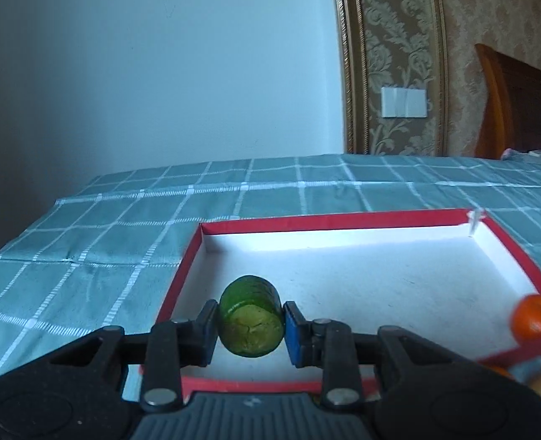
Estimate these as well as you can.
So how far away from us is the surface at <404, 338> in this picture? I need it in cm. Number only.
8.6

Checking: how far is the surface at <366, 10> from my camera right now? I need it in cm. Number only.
69.9

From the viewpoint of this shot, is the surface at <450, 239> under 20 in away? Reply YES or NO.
YES

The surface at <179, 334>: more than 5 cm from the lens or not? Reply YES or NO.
YES

